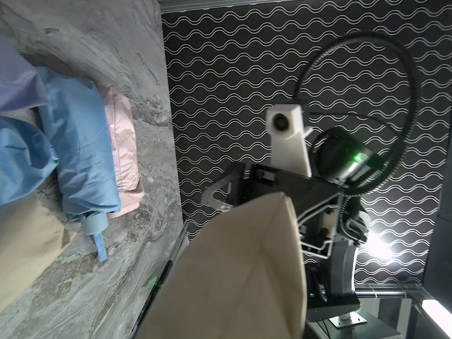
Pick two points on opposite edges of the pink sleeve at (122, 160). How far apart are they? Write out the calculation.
Actual size ~ 18.0 cm
Opposite edges: (119, 92), (126, 213)
Apparent size = sqrt((126 - 119)**2 + (213 - 92)**2) = 121 px
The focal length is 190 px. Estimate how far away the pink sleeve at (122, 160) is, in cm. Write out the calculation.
Distance from the camera = focal length * actual size / apparent size = 190 * 18.0 / 121 = 28.3 cm
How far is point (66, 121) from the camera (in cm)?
21.2
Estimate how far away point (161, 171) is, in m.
0.56
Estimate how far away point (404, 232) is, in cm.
69.7
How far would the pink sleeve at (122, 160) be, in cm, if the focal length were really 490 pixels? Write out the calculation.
Distance from the camera = focal length * actual size / apparent size = 490 * 18.0 / 121 = 72.9 cm
